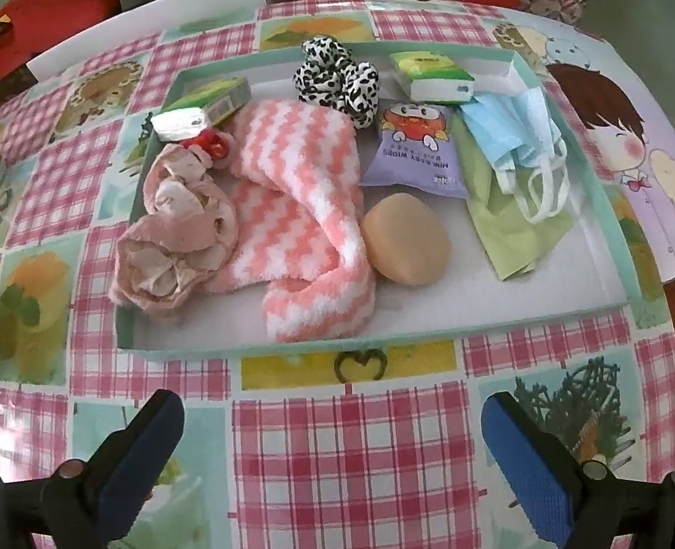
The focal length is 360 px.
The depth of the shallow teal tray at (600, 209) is 7.3 inches.
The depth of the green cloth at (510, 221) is 7.6 inches.
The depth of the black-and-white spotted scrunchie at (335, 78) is 8.8 inches.
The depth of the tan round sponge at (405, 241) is 6.8 inches.
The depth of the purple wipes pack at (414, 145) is 8.0 inches.
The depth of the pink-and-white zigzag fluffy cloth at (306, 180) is 6.8 inches.
